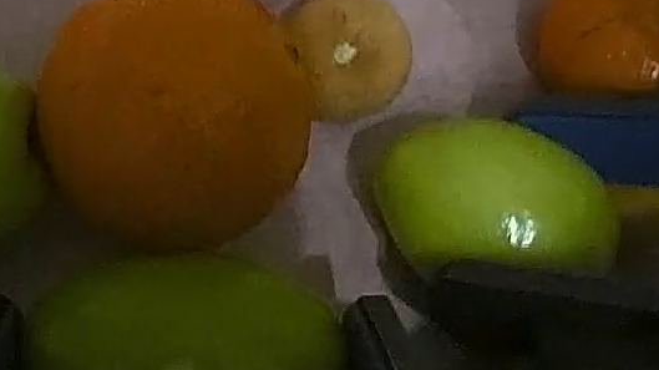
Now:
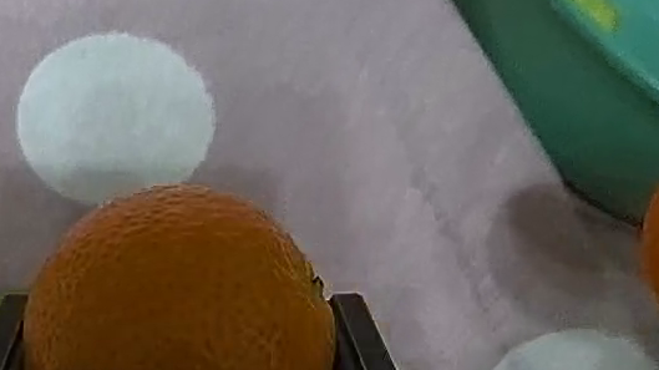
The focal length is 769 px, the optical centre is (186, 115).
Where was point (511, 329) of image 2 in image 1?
hidden
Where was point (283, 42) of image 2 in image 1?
out of view
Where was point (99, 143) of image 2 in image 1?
out of view
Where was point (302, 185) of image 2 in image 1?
out of view
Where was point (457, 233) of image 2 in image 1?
out of view
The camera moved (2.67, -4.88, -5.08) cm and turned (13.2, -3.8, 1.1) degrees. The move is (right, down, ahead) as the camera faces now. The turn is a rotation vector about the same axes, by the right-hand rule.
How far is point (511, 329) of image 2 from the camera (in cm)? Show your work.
Same point in image 1: hidden, so can't triangulate
Estimated depth ≈ 21.6 cm
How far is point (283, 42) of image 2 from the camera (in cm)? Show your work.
Same point in image 1: out of view, so can't triangulate
Estimated depth ≈ 28.1 cm
